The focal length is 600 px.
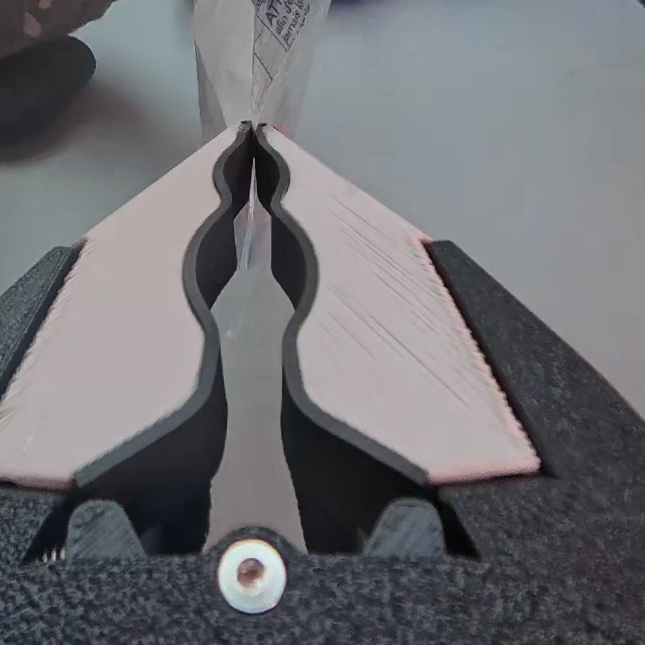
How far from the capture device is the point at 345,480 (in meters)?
0.077

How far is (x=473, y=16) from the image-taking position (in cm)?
48.5

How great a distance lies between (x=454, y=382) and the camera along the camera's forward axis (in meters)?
0.080

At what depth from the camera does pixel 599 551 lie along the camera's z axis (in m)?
0.067

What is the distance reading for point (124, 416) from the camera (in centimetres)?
7.1

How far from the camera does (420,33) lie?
18.48 inches
